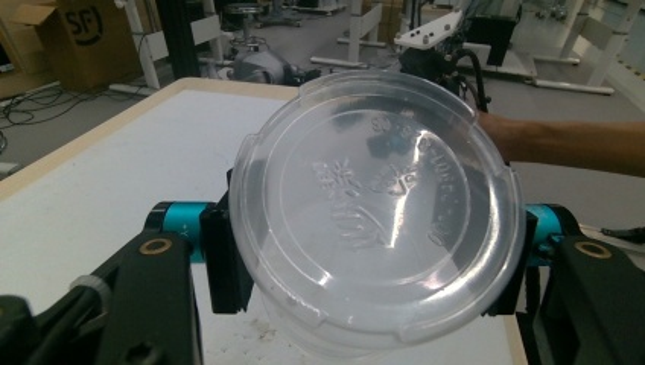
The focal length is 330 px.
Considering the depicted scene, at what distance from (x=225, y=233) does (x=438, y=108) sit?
0.064 m

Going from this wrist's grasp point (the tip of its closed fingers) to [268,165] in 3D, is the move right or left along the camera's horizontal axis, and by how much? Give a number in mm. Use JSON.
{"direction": "left", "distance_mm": 23}

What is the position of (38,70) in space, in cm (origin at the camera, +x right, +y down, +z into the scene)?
(-190.6, -75.0, 219.8)

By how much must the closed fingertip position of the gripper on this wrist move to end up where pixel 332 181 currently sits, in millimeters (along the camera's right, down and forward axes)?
(-7, -8, -29)

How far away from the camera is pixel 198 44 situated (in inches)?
101.89

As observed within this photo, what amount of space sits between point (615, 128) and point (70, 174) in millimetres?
608

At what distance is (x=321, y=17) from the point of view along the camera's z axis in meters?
4.310

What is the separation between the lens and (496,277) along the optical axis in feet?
0.240

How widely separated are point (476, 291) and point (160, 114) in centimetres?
56.3

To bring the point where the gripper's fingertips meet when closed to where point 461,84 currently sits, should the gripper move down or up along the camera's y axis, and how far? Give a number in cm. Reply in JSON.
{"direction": "up", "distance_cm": 10.9}

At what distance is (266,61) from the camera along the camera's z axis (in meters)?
1.976

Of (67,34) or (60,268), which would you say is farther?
(67,34)

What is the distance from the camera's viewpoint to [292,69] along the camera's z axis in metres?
2.073

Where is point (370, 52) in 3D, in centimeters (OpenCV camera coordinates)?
(42.5, -116.2, 294.5)

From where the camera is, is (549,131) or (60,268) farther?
(549,131)

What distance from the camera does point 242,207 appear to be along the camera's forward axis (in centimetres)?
7.9

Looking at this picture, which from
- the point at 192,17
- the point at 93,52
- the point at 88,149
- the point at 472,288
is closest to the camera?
the point at 472,288

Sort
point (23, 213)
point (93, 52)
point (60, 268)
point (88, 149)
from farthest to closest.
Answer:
point (93, 52), point (88, 149), point (23, 213), point (60, 268)

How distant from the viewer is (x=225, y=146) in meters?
0.456

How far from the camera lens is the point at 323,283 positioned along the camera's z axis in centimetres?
7.5

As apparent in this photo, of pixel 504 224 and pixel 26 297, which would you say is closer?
pixel 504 224

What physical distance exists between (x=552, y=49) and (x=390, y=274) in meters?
3.797

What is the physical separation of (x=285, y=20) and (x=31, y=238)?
4014mm

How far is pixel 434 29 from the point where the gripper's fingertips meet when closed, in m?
0.283

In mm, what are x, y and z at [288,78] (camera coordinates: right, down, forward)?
(-208, -627, 1984)

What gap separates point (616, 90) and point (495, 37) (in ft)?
3.206

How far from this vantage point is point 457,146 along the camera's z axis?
86 mm
